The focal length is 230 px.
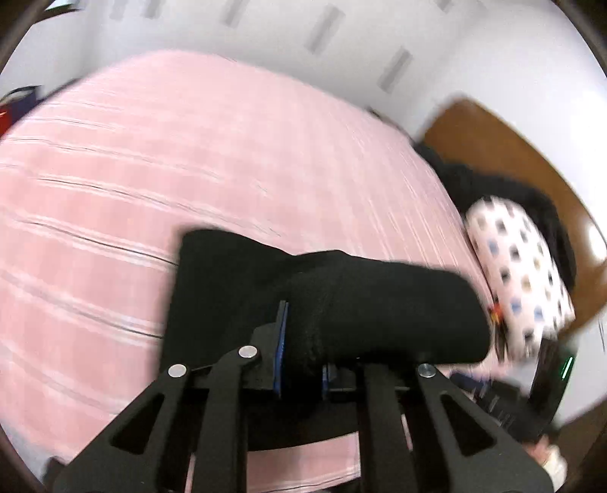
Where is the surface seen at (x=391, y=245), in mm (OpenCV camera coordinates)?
(161, -9, 414)

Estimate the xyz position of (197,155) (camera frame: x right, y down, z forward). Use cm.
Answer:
(-17.0, -15.1, 32.6)

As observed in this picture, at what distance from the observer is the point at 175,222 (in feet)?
0.80

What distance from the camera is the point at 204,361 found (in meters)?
0.17

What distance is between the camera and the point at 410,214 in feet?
1.76

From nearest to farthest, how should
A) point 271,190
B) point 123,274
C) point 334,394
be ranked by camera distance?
point 334,394
point 123,274
point 271,190

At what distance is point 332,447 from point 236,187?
1.144ft

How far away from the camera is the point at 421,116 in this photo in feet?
5.61

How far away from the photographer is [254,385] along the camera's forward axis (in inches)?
2.60

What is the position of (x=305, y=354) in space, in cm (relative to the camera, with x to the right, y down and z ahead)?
(0.1, 4.0, 8.6)

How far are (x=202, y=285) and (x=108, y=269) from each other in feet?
0.35

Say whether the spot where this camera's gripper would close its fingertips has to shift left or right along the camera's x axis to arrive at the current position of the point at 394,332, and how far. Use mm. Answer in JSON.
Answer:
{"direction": "right", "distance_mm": 35}

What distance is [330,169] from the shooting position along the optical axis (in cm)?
47.8

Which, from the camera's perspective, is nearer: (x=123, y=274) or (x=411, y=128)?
(x=123, y=274)

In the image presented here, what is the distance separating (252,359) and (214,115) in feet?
1.68

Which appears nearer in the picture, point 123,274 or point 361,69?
point 123,274

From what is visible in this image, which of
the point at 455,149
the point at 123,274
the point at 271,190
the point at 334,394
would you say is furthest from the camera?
the point at 455,149

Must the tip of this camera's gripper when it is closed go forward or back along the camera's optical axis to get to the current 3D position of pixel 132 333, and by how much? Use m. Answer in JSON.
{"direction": "forward", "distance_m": 0.029}

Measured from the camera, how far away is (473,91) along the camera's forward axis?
1138 millimetres

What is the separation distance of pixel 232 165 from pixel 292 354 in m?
0.33

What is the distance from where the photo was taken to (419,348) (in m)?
0.08

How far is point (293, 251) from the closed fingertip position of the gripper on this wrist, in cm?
17.3

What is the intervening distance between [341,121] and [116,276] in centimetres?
82.3

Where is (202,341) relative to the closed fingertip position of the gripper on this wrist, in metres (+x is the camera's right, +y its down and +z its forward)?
(-0.088, 0.043, 0.050)

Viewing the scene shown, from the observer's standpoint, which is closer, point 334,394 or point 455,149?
point 334,394

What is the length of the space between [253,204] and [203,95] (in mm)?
409

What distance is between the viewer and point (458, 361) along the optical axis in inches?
3.36
